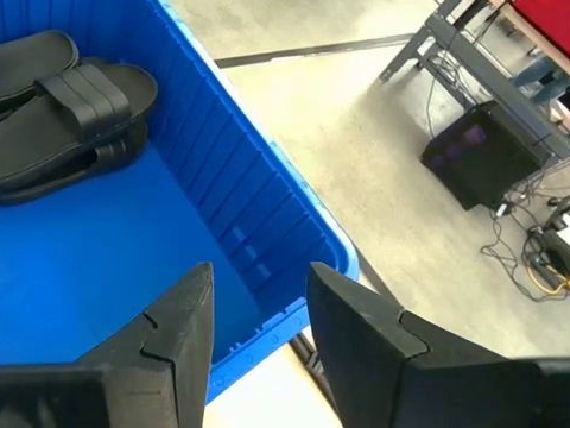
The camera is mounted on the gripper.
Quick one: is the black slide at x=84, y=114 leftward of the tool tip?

yes

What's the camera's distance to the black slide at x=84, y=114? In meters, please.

0.476 meters

